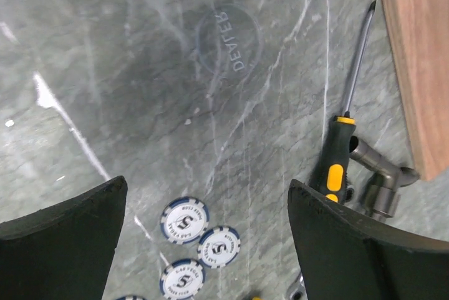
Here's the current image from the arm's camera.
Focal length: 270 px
Q1. how far is the wooden board located at (434, 75) in front of gripper along the direction its pointing
A: 23.5 cm B: 14.2 cm C: 39.0 cm D: 64.6 cm
A1. B

Q2. left or right of the jaws: the wooden board located at (434, 75)
A: right B: left
A2. A

